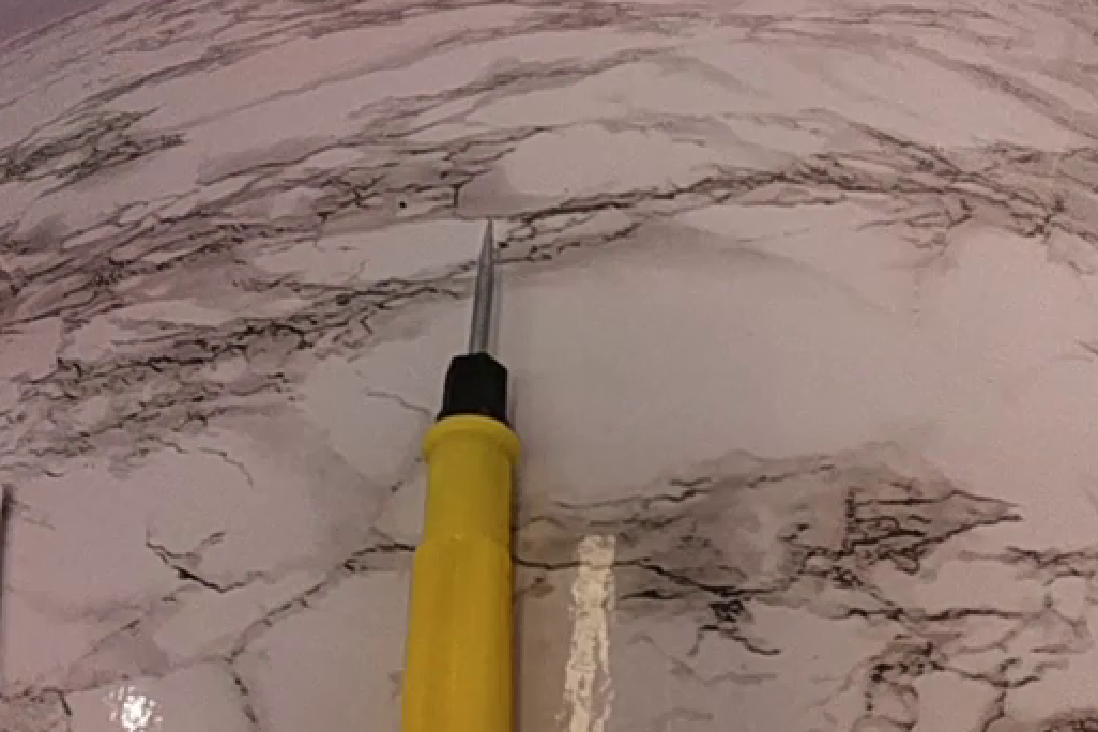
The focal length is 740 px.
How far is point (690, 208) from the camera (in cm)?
19.7
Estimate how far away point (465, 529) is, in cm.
12.1
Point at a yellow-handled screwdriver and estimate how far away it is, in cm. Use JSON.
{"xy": [463, 649], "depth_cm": 10.8}
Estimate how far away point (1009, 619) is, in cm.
12.0
